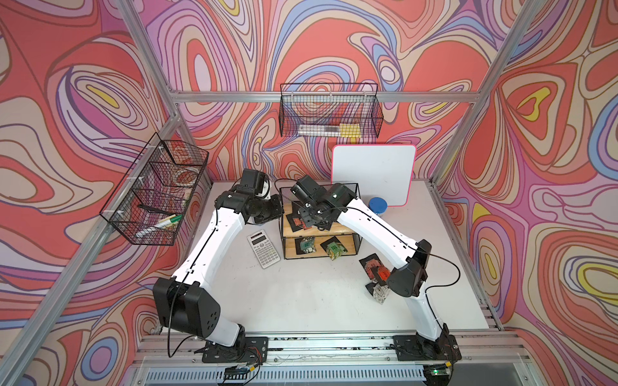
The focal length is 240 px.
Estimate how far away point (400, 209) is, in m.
1.10
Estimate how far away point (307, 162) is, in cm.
118.1
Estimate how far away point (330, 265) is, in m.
0.94
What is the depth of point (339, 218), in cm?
55.7
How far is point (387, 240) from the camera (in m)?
0.52
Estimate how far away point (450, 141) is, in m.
1.08
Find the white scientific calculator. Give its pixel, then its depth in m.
(262, 247), 0.971 m
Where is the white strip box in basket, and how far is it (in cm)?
(304, 131), 83.6 cm
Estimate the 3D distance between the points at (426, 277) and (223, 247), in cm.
47.9
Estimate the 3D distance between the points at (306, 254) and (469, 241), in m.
0.70
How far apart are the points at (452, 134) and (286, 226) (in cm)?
84.9
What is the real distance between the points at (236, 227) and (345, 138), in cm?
73.2
